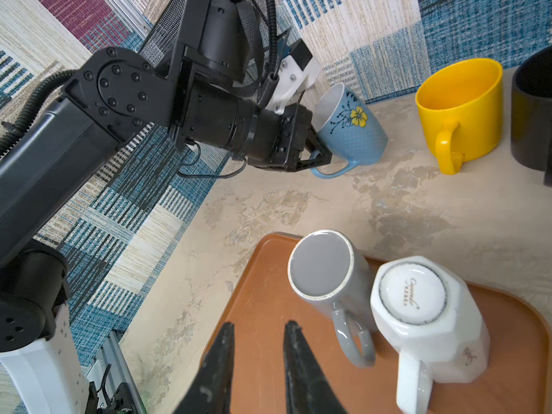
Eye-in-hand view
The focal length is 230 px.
(1) How much distance lies between the tray @ (261, 279) and the yellow mug @ (462, 107), point to point? No need to be exact.
Solution: approximately 37 centimetres
(2) How far apart, point to point, are the point at (46, 206) and the point at (350, 199)? No need to be exact.
Solution: approximately 40 centimetres
(3) What's the camera depth reading for the tray @ (261, 279)? No need to be exact.
Solution: approximately 43 centimetres
(4) In the actual world, the point at (150, 344) is how far from the blue mug @ (351, 132)? No need to be exact.
Solution: approximately 59 centimetres
